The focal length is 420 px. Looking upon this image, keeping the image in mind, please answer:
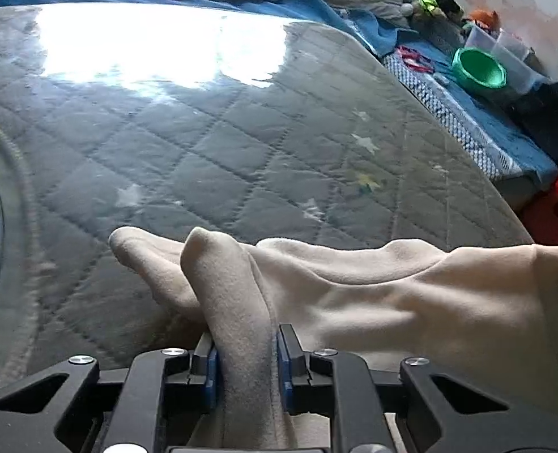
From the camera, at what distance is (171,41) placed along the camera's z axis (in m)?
0.41

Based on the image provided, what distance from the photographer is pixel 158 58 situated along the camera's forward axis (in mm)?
373

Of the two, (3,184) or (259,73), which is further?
(259,73)

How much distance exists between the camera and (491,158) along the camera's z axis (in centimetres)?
133.5

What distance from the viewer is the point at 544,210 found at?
1535 mm

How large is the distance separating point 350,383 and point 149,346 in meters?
0.14

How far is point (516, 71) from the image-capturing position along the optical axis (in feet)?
5.26

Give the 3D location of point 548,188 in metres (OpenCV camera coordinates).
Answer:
(1.127, -0.159, 1.490)

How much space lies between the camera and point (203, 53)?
0.41 meters

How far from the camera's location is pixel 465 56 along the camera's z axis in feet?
5.43

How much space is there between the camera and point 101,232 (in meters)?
0.23

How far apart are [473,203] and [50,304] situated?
384 mm

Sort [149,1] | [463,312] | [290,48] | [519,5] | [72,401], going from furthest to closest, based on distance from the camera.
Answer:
[519,5] → [149,1] → [290,48] → [463,312] → [72,401]

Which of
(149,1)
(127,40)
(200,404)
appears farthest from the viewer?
(149,1)

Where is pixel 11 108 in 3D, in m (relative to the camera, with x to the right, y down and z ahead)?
(-0.203, -0.092, 0.264)

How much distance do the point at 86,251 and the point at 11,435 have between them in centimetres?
17.3

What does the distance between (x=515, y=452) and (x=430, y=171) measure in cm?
38.1

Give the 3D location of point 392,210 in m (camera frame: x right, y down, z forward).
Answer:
(0.093, -0.013, 0.337)

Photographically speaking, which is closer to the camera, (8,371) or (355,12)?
(8,371)

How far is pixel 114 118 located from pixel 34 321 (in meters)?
0.18

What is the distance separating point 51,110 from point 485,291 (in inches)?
12.43

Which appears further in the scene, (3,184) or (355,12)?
(355,12)

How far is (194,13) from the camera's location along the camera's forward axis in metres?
0.47
